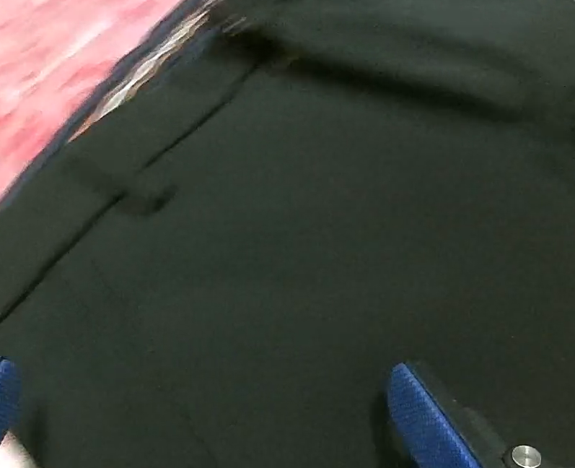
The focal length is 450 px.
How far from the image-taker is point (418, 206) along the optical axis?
152 mm

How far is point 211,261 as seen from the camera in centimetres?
14.2

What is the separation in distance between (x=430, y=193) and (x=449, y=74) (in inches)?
2.36

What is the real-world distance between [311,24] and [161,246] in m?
0.131

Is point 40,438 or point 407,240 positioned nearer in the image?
point 40,438

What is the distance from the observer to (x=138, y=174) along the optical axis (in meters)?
0.156

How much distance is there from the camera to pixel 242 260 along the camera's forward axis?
14.2 centimetres

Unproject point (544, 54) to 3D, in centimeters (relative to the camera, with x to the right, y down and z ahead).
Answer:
(12.4, -8.1, 17.0)

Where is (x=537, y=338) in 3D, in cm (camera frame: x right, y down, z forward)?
(8.6, 3.4, 12.9)

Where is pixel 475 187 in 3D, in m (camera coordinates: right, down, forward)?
(0.071, -0.017, 0.155)

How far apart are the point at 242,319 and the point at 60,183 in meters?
0.088

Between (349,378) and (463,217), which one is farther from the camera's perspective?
(463,217)

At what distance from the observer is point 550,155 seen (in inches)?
6.29

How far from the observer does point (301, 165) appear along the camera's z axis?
0.160 m

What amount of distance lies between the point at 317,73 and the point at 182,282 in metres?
0.108

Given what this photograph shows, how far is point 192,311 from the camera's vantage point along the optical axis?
13.4 cm

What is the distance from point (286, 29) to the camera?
19.6cm

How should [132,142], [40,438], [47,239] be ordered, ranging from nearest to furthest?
1. [40,438]
2. [47,239]
3. [132,142]

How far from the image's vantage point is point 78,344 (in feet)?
0.417

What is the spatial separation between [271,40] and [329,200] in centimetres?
9.1

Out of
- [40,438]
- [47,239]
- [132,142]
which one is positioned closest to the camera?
[40,438]

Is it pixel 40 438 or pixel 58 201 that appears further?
pixel 58 201
